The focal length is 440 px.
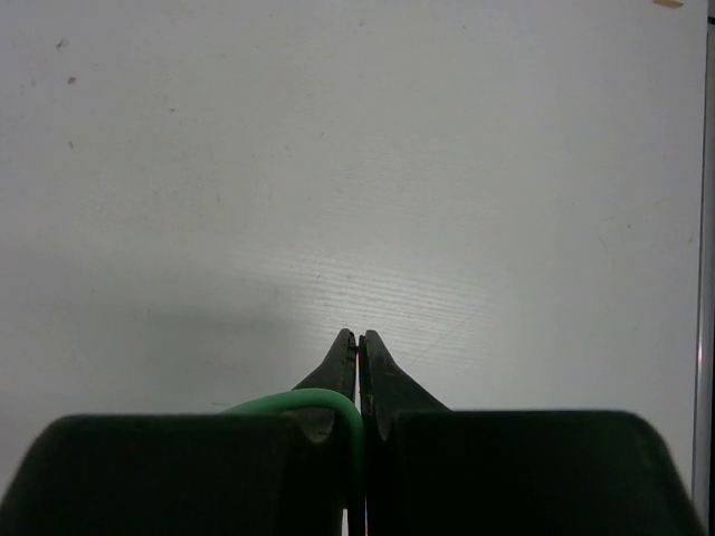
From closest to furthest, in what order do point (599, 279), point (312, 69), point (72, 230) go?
point (72, 230), point (312, 69), point (599, 279)

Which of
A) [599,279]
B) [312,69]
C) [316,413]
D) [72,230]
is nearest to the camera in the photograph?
[316,413]

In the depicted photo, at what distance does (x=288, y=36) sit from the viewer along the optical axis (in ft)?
1.11

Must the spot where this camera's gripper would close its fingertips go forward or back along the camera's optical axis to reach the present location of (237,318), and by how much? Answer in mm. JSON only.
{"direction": "forward", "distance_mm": 169}

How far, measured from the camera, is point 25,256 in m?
0.30

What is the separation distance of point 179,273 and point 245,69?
0.16 meters

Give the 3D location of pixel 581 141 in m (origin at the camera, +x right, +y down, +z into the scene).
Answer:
(0.192, -0.113, 0.377)

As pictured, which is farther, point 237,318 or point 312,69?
point 312,69

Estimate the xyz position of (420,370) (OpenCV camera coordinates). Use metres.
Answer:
(0.047, 0.075, 0.337)

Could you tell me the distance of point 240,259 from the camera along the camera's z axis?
1.052 feet

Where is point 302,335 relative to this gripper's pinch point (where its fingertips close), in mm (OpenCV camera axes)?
(-40, 24, 176)

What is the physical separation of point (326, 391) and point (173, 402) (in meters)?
0.26

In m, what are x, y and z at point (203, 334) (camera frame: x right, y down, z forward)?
(-0.111, 0.044, 0.313)

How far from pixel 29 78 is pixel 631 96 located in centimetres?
48.3

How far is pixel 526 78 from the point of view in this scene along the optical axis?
14.65 inches

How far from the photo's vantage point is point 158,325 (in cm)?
30.8

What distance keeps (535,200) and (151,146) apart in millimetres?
302

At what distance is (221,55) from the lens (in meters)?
0.33

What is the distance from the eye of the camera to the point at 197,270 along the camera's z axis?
1.034ft

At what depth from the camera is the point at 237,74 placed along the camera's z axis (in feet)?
1.08

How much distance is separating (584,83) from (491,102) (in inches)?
3.68

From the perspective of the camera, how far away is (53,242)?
300 millimetres

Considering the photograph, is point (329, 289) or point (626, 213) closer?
point (329, 289)

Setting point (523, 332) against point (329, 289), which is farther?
point (523, 332)

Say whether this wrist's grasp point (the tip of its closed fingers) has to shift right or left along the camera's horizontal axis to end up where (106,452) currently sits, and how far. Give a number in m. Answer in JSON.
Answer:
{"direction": "left", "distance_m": 0.017}

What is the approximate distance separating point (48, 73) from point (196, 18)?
0.11 metres

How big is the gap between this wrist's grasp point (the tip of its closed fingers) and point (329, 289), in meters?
0.18
